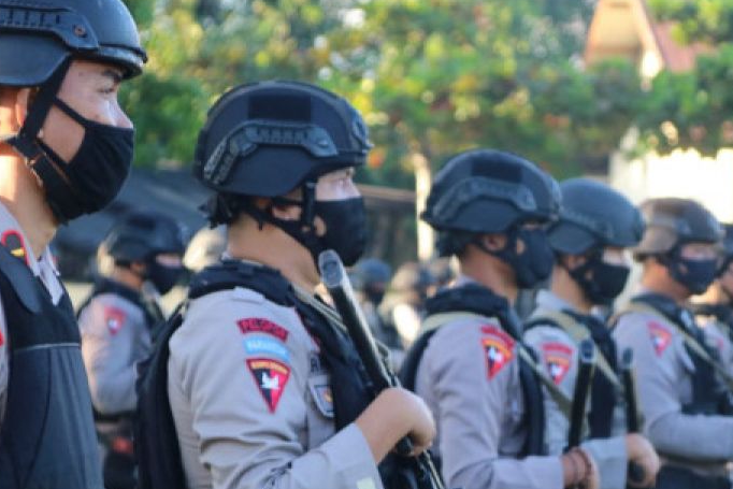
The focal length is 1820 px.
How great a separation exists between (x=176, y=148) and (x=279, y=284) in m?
13.6

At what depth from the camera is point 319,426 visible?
3690 mm

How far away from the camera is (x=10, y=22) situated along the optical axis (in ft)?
9.95

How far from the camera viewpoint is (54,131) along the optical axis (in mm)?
3036

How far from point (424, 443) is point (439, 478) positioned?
0.16m

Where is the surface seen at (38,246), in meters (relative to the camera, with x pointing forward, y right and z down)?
(3.04, -0.54, 0.00)

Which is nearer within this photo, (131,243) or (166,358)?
(166,358)

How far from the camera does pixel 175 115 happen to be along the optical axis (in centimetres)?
1686

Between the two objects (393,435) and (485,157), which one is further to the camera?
(485,157)

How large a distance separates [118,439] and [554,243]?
9.21 ft

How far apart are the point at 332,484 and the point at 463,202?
7.51 ft

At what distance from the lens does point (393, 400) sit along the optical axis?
3.56 meters

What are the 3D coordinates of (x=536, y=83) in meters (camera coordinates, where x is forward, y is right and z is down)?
(27.61, 2.58, -2.44)

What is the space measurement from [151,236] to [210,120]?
15.9 feet

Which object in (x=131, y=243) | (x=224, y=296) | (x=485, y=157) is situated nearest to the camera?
(x=224, y=296)

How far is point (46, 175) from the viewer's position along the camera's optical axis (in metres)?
3.03

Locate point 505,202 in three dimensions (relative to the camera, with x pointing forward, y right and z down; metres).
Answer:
(5.65, 0.43, -0.13)

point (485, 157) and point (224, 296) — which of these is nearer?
point (224, 296)

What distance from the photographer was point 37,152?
3.03 meters

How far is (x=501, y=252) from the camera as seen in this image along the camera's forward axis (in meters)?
5.62

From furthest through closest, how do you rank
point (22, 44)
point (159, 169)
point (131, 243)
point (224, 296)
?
point (159, 169), point (131, 243), point (224, 296), point (22, 44)

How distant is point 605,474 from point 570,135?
23051mm

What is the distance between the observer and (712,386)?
7.37 m
